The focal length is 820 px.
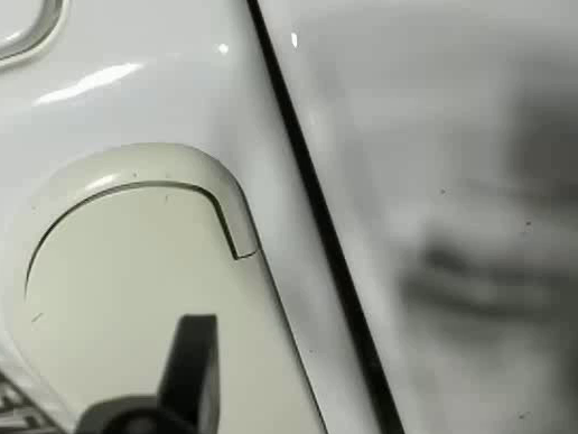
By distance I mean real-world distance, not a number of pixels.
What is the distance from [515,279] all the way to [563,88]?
10.5 cm

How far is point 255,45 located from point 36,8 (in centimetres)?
9.9

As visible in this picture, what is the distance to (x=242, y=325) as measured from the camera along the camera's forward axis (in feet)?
1.399

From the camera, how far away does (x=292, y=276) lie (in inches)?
16.78

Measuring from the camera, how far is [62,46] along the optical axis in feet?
1.228

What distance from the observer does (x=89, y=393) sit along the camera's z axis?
1.419 feet

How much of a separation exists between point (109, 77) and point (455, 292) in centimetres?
21.1

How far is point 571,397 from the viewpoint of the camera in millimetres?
476

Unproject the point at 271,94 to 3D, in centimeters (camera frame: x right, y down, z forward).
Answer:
(-0.8, -5.8, 39.3)

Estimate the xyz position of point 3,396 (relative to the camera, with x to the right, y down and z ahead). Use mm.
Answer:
(-153, 97, 439)

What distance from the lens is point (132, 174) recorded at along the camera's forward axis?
39.2cm

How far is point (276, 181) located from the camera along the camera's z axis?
0.406 metres

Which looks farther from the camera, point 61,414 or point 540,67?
point 61,414

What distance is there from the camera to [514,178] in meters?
0.417

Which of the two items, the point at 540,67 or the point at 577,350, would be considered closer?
the point at 540,67

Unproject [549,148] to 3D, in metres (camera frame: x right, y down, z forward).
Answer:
(0.130, -0.034, 0.412)

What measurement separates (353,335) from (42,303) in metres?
0.165

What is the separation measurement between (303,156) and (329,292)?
7.4 centimetres

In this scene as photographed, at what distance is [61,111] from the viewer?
38.4 cm

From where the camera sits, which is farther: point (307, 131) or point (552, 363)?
point (552, 363)

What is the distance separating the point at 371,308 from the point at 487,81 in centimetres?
13.3

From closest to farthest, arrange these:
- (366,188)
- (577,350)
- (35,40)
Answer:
(35,40) < (366,188) < (577,350)

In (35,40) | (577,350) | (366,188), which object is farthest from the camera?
(577,350)
